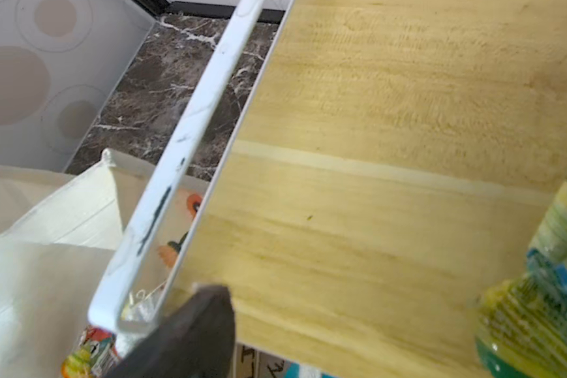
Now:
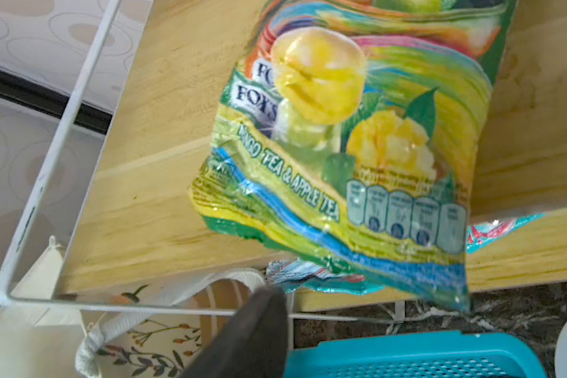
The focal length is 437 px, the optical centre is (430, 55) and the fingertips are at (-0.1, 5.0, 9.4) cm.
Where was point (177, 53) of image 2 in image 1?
[377, 11]
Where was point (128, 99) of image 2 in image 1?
[291, 46]
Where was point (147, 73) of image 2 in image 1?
[324, 20]
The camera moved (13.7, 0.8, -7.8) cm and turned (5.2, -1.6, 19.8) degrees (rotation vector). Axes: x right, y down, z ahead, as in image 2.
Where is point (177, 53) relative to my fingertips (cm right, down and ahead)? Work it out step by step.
Same point in image 1: (377, 11)
Lens distortion: small
Corrected for the turn = (377, 11) rotated by (-5.2, 1.6, -19.8) degrees = (384, 68)
Parallax in x = 384 - 177 = 207 px
Pixels from centre = 384 - 430 = -46 px
Depth = (focal length * move right - pixels from centre * move ahead) / parallax = (437 * 13.7 - (-46) * (-7.8)) / 207 = (5986.9 - 358.8) / 207 = 5628.1 / 207 = 27.2 cm
Right of the camera = (x - centre x) * depth / focal length = (177 - 430) * 27.2 / 437 = -15.7 cm
Down from the camera = (y - centre y) * depth / focal length = (53 - 55) * 27.2 / 437 = -0.1 cm
Offset = (right, down, depth) - fingertips = (-15.7, -0.1, 27.2) - (-0.1, 5.0, 9.4) = (-15.6, -5.1, 17.8) cm
Between the fingers? no
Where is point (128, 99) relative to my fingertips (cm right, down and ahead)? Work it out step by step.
Same point in image 1: (291, 46)
Lens distortion: small
Corrected for the turn = (291, 46) rotated by (-5.2, 1.6, -19.8) degrees = (315, 130)
Parallax in x = 315 - 128 = 187 px
Pixels from centre = 315 - 430 = -115 px
Depth = (focal length * move right - pixels from centre * move ahead) / parallax = (437 * 13.7 - (-115) * (-7.8)) / 187 = (5986.9 - 897) / 187 = 5089.9 / 187 = 27.2 cm
Right of the camera = (x - centre x) * depth / focal length = (128 - 430) * 27.2 / 437 = -18.8 cm
Down from the camera = (y - centre y) * depth / focal length = (99 - 55) * 27.2 / 437 = 2.7 cm
Offset = (right, down, depth) - fingertips = (-18.8, 2.7, 27.2) - (-0.1, 5.0, 9.4) = (-18.7, -2.3, 17.8) cm
Between the fingers? no
